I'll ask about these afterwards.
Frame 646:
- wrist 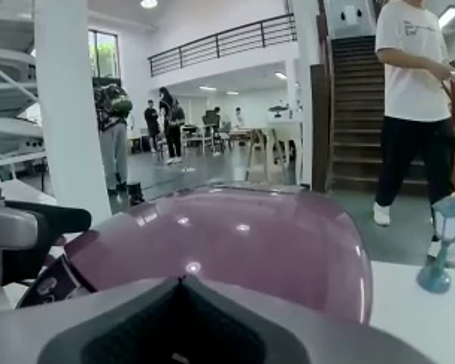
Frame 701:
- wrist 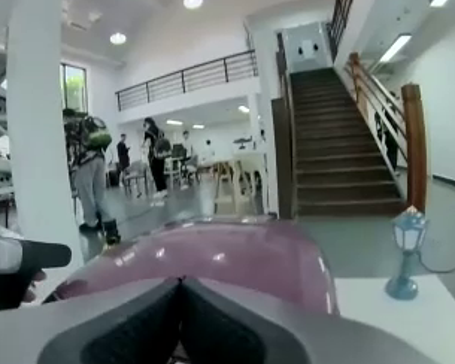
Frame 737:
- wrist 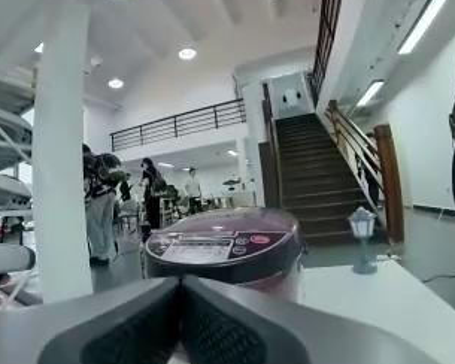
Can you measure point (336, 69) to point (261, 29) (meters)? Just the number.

4.74

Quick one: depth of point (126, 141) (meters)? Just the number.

7.98

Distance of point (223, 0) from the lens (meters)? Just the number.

5.56

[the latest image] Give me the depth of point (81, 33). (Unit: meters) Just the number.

1.23

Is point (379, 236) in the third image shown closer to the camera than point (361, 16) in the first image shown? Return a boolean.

true

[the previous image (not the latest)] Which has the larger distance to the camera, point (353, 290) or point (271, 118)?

point (271, 118)

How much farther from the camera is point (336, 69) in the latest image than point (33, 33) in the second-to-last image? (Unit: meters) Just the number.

2.52

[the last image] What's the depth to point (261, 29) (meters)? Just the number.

6.69

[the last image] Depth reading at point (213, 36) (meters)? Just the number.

7.11

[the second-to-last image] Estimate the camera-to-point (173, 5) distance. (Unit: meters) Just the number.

6.16

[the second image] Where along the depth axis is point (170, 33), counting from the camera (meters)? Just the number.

6.58

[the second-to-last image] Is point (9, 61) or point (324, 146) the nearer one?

point (9, 61)

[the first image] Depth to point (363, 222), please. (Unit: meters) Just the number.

1.77

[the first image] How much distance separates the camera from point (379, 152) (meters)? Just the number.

2.47

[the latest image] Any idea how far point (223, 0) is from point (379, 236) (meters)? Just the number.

6.95

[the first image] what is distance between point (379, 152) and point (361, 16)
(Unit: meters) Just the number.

6.08

